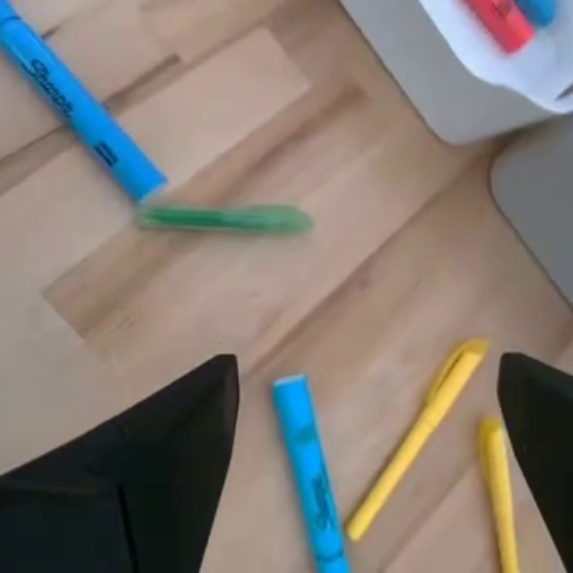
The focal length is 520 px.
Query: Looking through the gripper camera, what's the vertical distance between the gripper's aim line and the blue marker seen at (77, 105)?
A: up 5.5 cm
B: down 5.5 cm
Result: A
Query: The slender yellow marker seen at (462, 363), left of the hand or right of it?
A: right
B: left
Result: A
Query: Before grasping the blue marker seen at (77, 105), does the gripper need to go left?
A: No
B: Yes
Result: B
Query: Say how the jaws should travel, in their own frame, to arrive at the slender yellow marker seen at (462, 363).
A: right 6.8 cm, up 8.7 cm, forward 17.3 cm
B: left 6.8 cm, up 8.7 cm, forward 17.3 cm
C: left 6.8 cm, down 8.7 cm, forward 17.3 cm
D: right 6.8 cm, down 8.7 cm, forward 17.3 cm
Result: D
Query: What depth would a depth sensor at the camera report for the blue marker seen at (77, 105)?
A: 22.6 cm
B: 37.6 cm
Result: A
